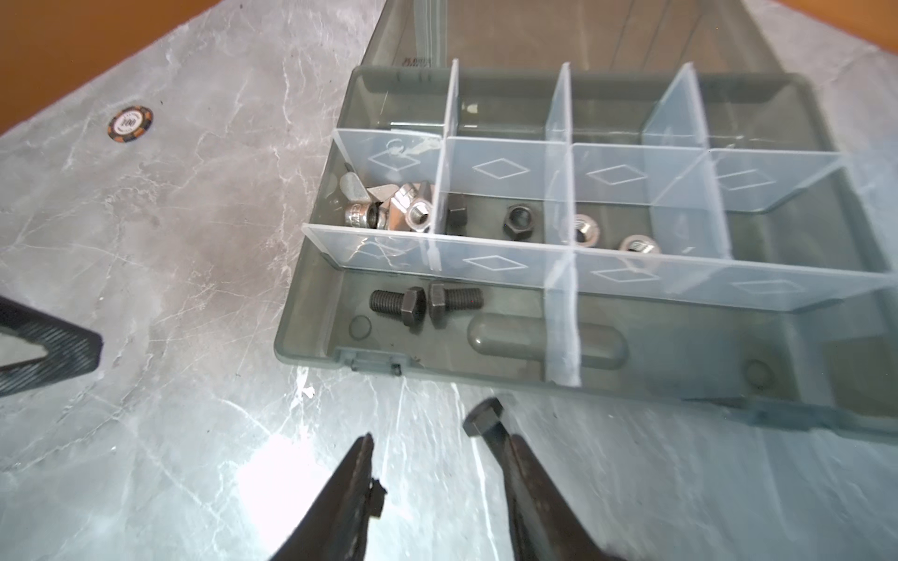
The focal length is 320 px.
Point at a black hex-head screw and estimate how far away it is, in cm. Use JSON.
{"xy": [444, 298], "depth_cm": 19.0}
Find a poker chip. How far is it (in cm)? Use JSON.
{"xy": [132, 119], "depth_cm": 29.5}
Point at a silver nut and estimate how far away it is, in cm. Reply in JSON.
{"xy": [584, 225], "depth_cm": 21.2}
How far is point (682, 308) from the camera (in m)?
0.198
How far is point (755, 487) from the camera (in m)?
0.165
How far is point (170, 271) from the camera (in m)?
0.239
